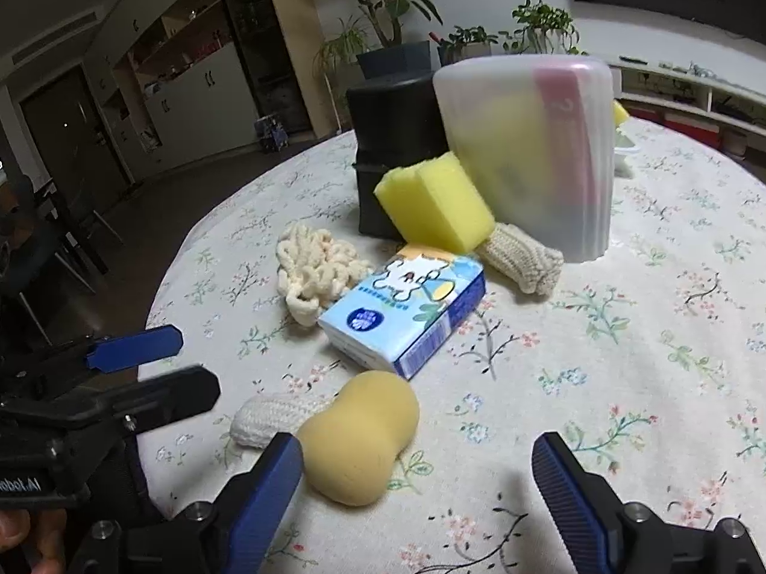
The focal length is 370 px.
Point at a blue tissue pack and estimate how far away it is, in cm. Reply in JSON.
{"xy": [408, 308], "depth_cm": 17.5}
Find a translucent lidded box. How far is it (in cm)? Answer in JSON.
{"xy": [534, 151], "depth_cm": 17.6}
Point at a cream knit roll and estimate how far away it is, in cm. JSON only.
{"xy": [525, 259], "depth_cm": 19.2}
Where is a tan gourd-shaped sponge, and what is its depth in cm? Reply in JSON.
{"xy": [360, 440], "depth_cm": 12.4}
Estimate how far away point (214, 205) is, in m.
1.864
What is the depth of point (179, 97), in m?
2.314
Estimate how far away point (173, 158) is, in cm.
293.0
